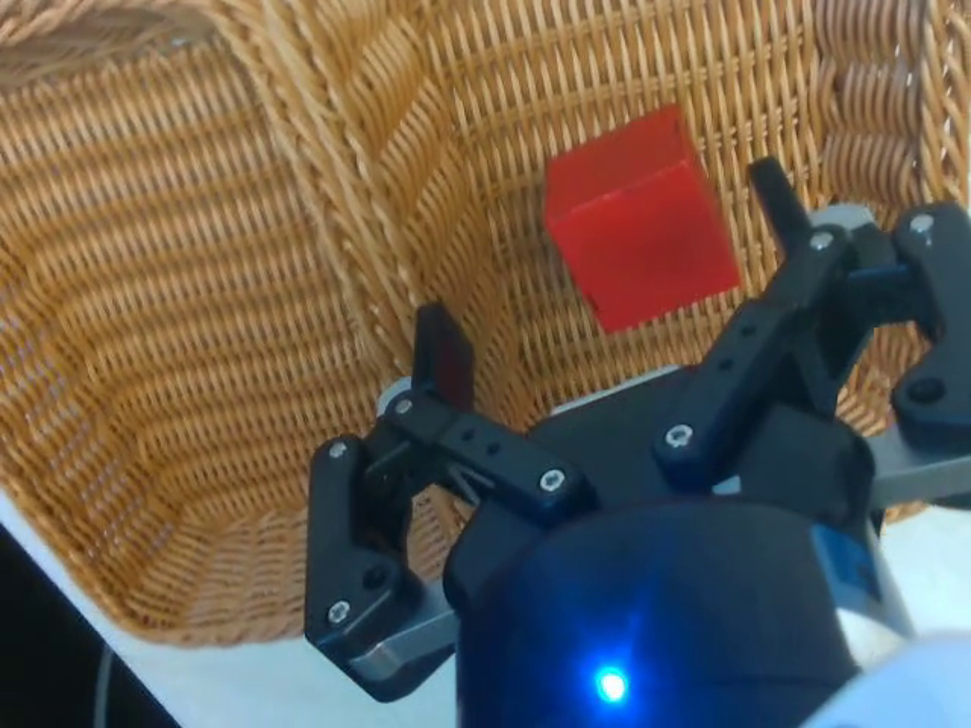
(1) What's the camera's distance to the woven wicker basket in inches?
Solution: Approximately 14.7 inches
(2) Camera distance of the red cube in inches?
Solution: Approximately 11.7 inches
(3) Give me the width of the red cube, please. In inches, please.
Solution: Approximately 2.1 inches
